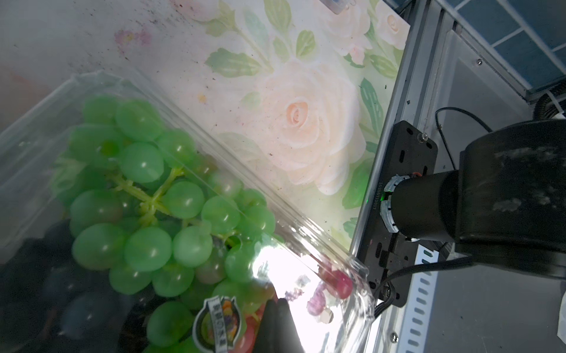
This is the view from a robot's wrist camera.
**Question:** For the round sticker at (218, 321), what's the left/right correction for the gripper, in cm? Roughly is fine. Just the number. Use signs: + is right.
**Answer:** -3

